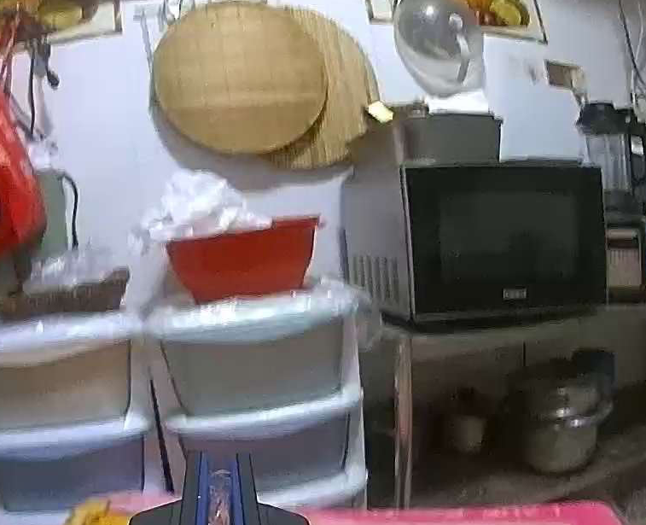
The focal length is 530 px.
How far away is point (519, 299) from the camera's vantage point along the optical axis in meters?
0.869

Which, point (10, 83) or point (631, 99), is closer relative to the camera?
point (10, 83)

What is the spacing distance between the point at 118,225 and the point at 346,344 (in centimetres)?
55.6

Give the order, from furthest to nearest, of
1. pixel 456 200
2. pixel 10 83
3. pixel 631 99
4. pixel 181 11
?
pixel 631 99 → pixel 181 11 → pixel 10 83 → pixel 456 200

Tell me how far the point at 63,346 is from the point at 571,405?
954mm

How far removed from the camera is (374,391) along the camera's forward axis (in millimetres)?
1216

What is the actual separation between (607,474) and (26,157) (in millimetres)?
1381

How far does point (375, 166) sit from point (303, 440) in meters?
0.525

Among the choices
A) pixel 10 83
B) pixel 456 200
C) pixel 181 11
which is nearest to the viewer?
pixel 456 200

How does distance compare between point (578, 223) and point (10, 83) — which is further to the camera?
point (10, 83)

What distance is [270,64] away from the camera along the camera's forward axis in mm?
1108

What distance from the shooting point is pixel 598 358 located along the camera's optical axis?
1.142m

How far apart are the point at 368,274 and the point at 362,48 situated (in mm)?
551

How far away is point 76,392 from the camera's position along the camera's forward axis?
761 mm

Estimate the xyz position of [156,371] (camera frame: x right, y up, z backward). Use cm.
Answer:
(-27.3, -17.9, -81.9)

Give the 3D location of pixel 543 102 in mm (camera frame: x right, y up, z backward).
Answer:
(645, 470, -1370)

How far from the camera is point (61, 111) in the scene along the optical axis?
1016 mm

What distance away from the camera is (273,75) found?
1.108m

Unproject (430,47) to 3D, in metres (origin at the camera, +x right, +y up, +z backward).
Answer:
(0.282, 0.531, -1.205)

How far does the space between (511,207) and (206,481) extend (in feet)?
2.791

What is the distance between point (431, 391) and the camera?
1248 millimetres

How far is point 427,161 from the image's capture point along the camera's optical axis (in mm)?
860

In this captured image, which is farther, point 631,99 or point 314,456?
point 631,99
